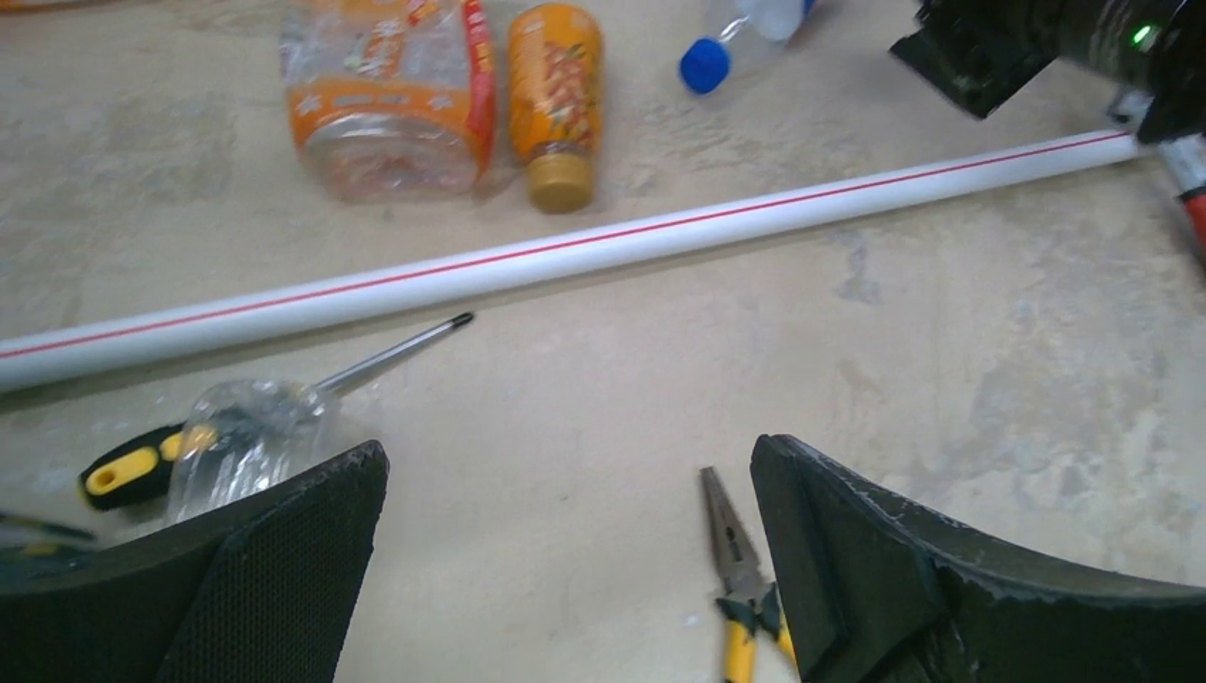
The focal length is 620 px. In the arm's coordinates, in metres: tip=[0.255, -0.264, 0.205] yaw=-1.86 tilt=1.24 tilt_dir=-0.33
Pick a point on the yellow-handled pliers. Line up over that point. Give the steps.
Yellow-handled pliers: pixel (747, 604)
Spot straight below the gripper: (556, 531)
Error right in the picture: about 0.098 m
Error up in the picture: about -0.035 m
Picture right, in the arm's axes = (cos(yaw), sin(yaw)) = (cos(-1.86), sin(-1.86)) = (-0.285, -0.958)
Picture up, in the arm's axes = (-sin(yaw), cos(yaw)) = (0.958, -0.285)
Move = error right * picture right + error up * picture up = 0.098 * (-0.285, -0.958) + (-0.035) * (0.958, -0.285) = (-0.061, -0.084) m
New position = tip + move = (0.255, -0.264) + (-0.061, -0.084) = (0.194, -0.348) m
Length of the move = sqrt((-0.061)^2 + (-0.084)^2) = 0.104 m
Lined up before the move (within 0.02 m)? 0.104 >= 0.02, so no
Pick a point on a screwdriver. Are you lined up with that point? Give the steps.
Screwdriver: pixel (127, 477)
Spot straight below the gripper: (556, 531)
Error right in the picture: about -0.199 m
Error up in the picture: about 0.017 m
Picture right, in the arm's axes = (cos(yaw), sin(yaw)) = (cos(-1.86), sin(-1.86)) = (-0.285, -0.958)
Picture up, in the arm's axes = (-sin(yaw), cos(yaw)) = (0.958, -0.285)
Move = error right * picture right + error up * picture up = -0.199 * (-0.285, -0.958) + 0.017 * (0.958, -0.285) = (0.073, 0.186) m
New position = tip + move = (0.255, -0.264) + (0.073, 0.186) = (0.328, -0.078) m
Length of the move = sqrt(0.073^2 + 0.186^2) = 0.200 m
Lined up (within 0.02 m)? 0.200 >= 0.02, so no
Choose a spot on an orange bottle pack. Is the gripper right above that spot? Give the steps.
Orange bottle pack: pixel (387, 60)
Spot straight below the gripper: (556, 531)
Error right in the picture: about -0.107 m
Error up in the picture: about 0.248 m
Picture right, in the arm's axes = (cos(yaw), sin(yaw)) = (cos(-1.86), sin(-1.86)) = (-0.285, -0.958)
Picture up, in the arm's axes = (-sin(yaw), cos(yaw)) = (0.958, -0.285)
Move = error right * picture right + error up * picture up = -0.107 * (-0.285, -0.958) + 0.248 * (0.958, -0.285) = (0.268, 0.032) m
New position = tip + move = (0.255, -0.264) + (0.268, 0.032) = (0.523, -0.232) m
Length of the move = sqrt(0.268^2 + 0.032^2) = 0.270 m
Lined up (within 0.02 m)? 0.270 >= 0.02, so no
